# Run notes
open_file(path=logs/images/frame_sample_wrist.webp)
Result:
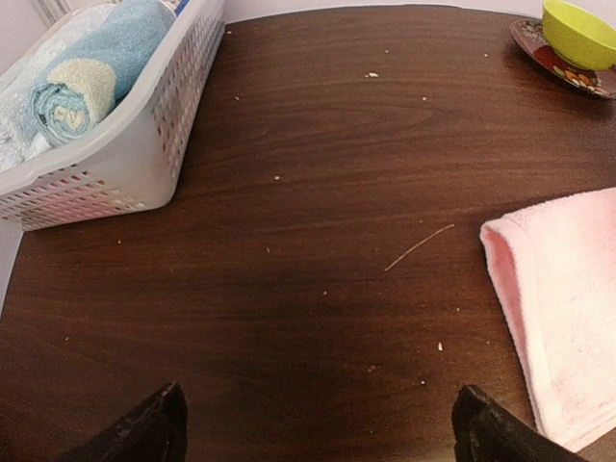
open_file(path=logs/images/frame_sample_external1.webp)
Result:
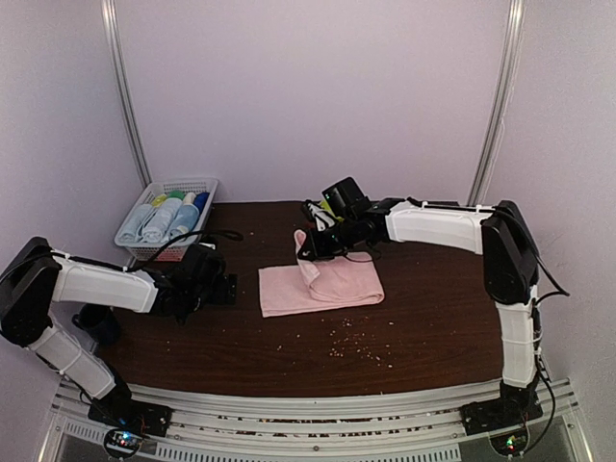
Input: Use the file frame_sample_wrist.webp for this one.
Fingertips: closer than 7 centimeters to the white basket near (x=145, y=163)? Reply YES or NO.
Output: NO.
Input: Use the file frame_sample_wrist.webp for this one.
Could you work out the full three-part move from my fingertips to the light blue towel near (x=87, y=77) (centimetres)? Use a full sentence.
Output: Measured from the fingertips in the gripper frame, the light blue towel near (x=87, y=77) lies 11.6 centimeters left, 11.1 centimeters up and 7.9 centimeters forward.
